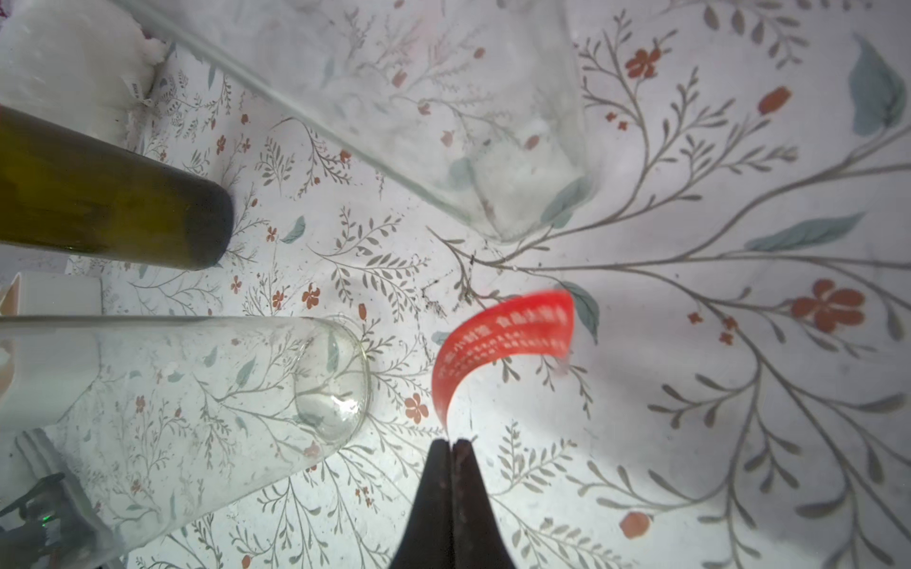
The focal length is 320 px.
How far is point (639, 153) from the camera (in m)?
0.134
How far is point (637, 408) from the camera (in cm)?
12.4
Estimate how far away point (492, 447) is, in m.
0.148
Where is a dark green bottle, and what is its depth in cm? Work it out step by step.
Location: (93, 200)
Endpoints: (99, 256), (119, 148)
Size in the image = √((119 - 99)² + (256 - 148)²) = 110 px
Real size ≈ 7.3 cm
Distance from the camera = focal length · real size / size in the image = 320 · 7.3 / 110 = 21.2 cm
